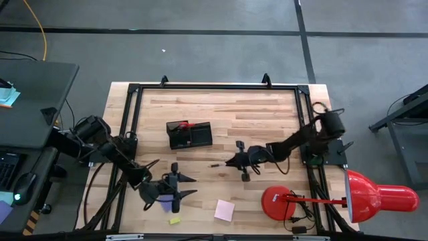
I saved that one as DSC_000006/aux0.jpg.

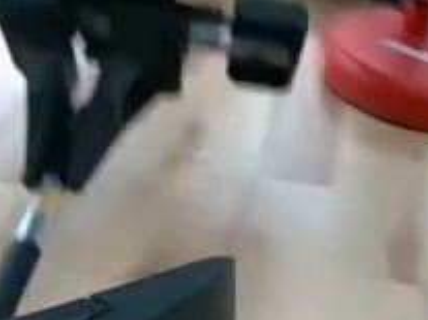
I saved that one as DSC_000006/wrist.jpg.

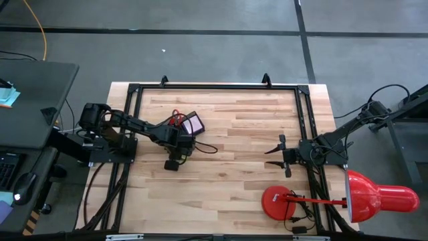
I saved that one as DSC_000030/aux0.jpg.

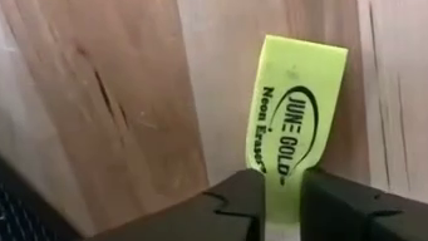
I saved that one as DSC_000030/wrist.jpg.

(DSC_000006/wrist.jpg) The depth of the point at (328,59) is 45.3 cm.
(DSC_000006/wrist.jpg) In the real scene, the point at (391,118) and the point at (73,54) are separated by 20.2 cm, point to point.
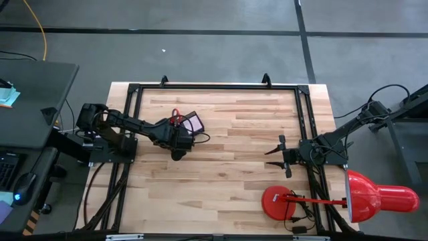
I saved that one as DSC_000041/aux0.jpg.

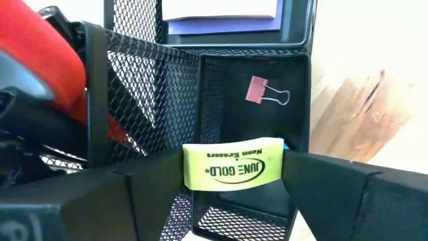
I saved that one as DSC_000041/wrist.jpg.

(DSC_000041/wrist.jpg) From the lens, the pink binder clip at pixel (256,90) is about 14.0 cm away.
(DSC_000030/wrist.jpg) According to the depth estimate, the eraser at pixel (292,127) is 9.7 cm from the camera.
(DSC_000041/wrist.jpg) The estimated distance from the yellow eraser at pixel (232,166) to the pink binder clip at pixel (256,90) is 6.2 cm.
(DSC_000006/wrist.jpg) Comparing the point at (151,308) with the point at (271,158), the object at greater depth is the point at (271,158).
